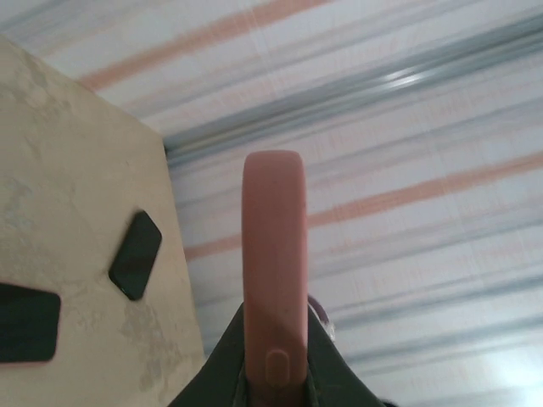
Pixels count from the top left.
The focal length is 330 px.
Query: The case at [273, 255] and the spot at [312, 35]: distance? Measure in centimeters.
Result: 56.3
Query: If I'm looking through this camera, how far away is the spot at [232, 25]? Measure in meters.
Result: 0.480
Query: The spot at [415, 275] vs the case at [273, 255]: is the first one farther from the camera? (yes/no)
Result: yes
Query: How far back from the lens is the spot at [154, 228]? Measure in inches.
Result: 23.4
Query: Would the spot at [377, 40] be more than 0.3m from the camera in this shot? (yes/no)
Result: yes
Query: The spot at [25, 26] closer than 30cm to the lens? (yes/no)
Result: no
